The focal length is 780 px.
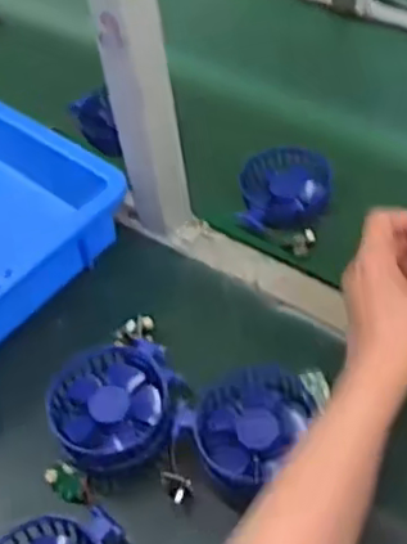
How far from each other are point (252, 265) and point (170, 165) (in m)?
0.123

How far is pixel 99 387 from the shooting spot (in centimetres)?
61.3

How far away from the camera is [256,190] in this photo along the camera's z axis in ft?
2.505

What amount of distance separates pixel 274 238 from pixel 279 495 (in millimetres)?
309

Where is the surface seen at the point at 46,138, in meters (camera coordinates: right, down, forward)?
(-0.156, -0.133, 0.765)

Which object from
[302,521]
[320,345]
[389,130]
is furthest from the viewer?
[389,130]

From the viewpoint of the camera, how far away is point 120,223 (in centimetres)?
77.5

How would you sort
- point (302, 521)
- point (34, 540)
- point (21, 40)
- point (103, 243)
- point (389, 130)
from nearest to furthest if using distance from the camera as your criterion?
1. point (302, 521)
2. point (34, 540)
3. point (103, 243)
4. point (389, 130)
5. point (21, 40)

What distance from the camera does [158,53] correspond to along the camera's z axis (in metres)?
0.612

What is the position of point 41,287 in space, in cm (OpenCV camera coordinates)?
(-14.3, 1.3, 69.3)

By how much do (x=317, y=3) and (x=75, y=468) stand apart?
690mm

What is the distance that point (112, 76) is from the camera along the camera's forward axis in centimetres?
63.2

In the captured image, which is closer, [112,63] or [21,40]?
[112,63]

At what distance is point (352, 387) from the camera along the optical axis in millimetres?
494

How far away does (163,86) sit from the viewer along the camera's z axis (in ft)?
2.129

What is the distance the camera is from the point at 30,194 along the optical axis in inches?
36.67

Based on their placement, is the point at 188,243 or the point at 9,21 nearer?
the point at 188,243

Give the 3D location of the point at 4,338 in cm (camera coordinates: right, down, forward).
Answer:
(-17.5, 5.8, 69.6)

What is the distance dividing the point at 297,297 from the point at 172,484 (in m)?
0.211

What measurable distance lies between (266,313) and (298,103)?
35.1 cm

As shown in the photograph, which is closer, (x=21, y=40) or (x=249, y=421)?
(x=249, y=421)

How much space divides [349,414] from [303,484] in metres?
0.052

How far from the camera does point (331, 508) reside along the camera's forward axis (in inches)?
18.83
